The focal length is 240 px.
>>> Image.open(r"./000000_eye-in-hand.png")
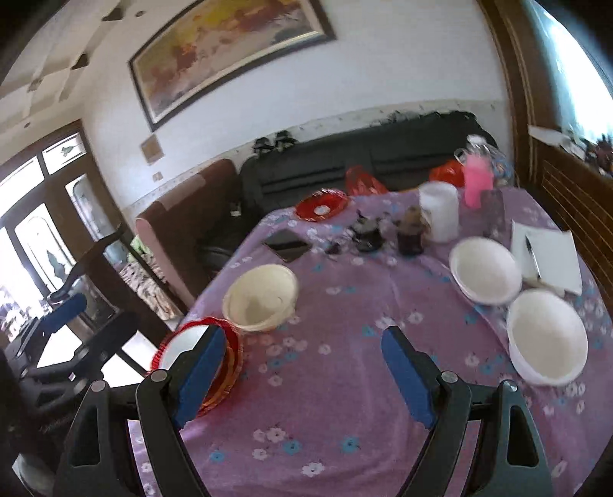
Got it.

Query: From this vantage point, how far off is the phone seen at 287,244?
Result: ~0.611 m
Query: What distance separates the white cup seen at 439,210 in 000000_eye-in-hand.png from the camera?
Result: ~0.394 m
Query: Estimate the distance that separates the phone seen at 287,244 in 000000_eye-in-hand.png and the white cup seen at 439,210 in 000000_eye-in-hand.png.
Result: ~0.377 m
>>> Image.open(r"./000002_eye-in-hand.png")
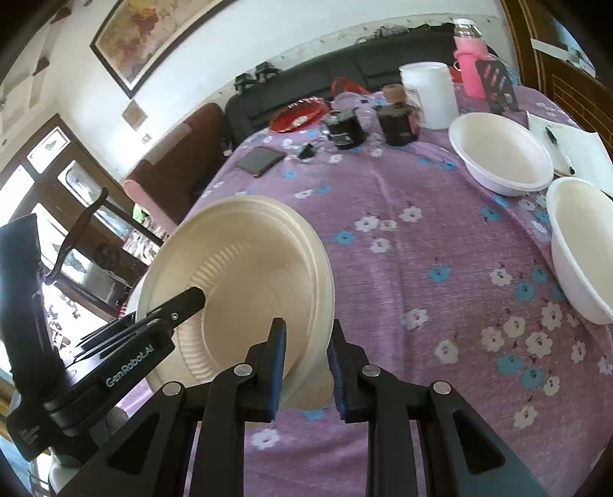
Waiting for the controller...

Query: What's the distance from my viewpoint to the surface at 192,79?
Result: ~1.309 m
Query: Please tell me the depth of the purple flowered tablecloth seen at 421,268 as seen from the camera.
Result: ~0.191 m
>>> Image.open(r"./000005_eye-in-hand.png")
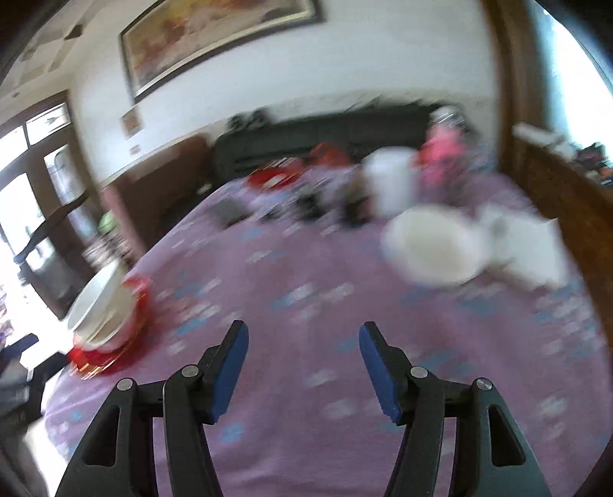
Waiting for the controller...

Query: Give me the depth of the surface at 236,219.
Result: ~0.510 m
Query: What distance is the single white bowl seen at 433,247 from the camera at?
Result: ~0.297 m
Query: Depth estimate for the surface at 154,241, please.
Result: ~1.309 m
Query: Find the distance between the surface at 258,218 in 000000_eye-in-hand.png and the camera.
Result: ~1.691 m
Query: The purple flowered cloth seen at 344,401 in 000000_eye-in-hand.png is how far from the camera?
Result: ~0.264 m
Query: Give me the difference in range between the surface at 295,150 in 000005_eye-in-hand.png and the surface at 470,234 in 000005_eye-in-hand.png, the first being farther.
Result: ~1.126 m
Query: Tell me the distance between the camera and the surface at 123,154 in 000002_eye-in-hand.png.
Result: ~2.050 m
